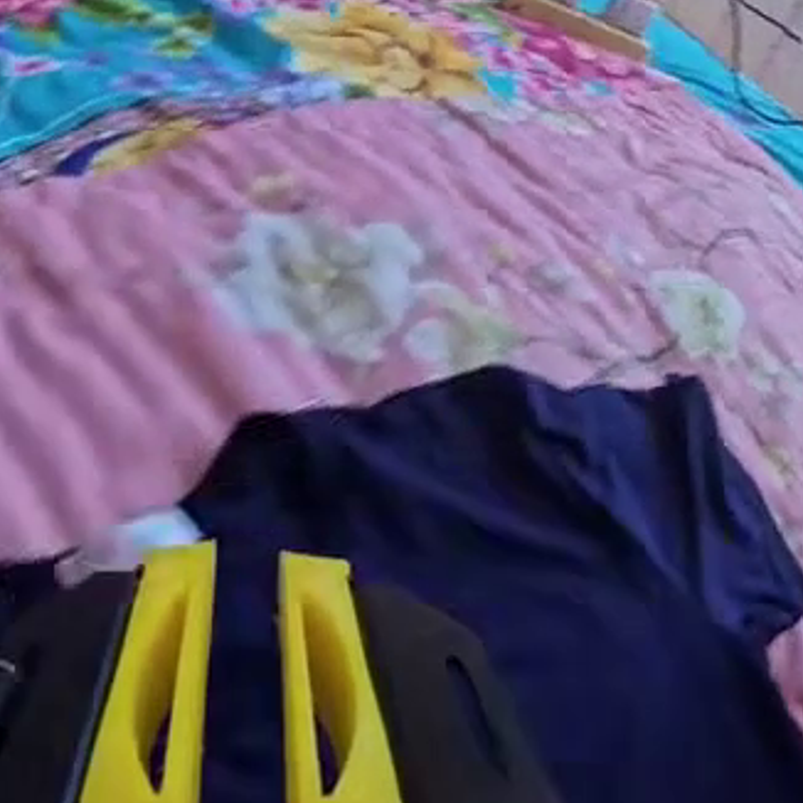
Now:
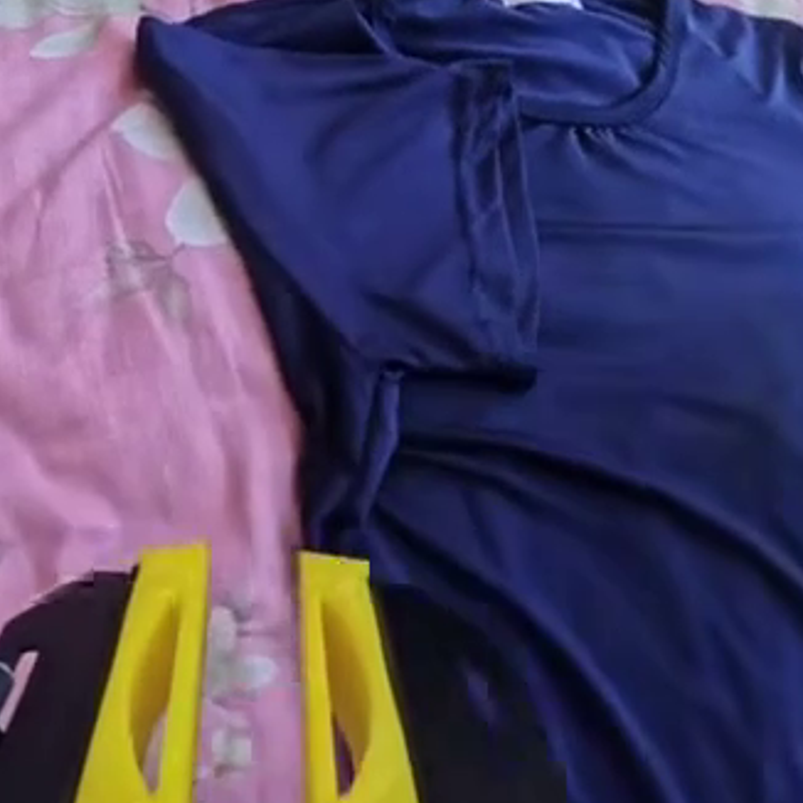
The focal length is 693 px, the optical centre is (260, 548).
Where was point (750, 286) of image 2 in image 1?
out of view
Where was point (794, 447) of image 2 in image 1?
out of view
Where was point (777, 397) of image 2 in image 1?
out of view
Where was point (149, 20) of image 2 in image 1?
out of view
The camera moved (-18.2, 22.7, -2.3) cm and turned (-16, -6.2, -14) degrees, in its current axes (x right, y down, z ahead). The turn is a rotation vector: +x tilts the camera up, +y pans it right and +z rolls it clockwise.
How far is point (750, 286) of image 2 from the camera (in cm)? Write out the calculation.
Same point in image 1: out of view, so can't triangulate
Depth by eye ≈ 30.2 cm
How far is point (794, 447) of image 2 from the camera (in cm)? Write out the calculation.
Same point in image 1: out of view, so can't triangulate
Depth by eye ≈ 28.9 cm
